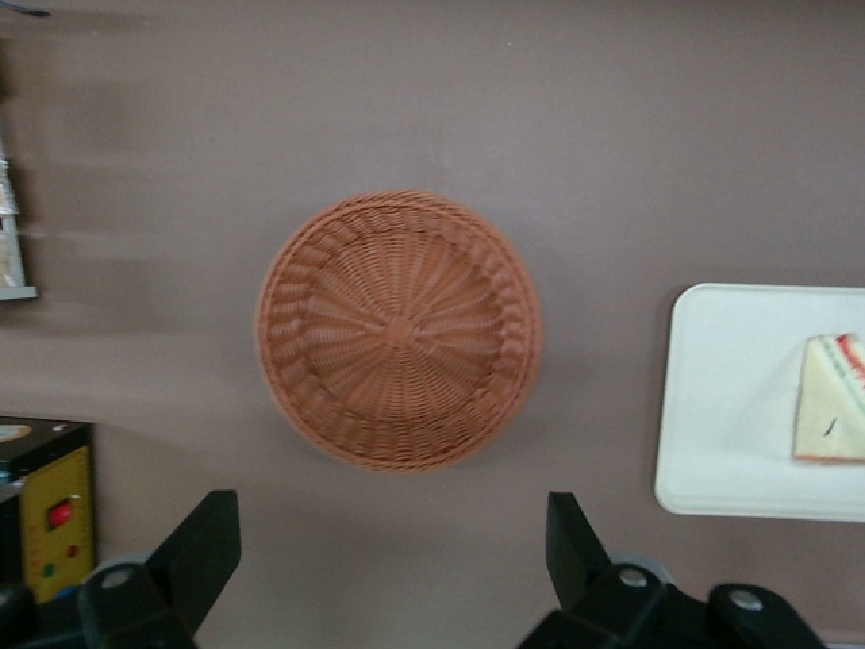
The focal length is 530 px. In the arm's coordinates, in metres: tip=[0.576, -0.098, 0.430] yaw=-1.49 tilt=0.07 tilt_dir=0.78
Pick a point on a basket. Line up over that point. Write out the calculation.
Basket: at (400, 314)
Going straight down, the gripper lands at: (439, 335)
Gap right in the picture ≈ -0.042 m
Gap up in the picture ≈ 0.024 m
Picture right, in the arm's axes = (cos(yaw), sin(yaw)) = (cos(-1.49), sin(-1.49)) = (0.081, -0.997)
Picture up, in the arm's axes = (-sin(yaw), cos(yaw)) = (0.997, 0.081)
Move = gap right * picture right + gap up * picture up = -0.042 * (0.081, -0.997) + 0.024 * (0.997, 0.081) = (0.021, 0.044) m
Target = tip + move = (0.576, -0.098) + (0.021, 0.044) = (0.597, -0.054) m
Distance to move = sqrt(0.021^2 + 0.044^2) = 0.049 m
Lined up already (within 0.02 m)? 0.049 >= 0.02, so no
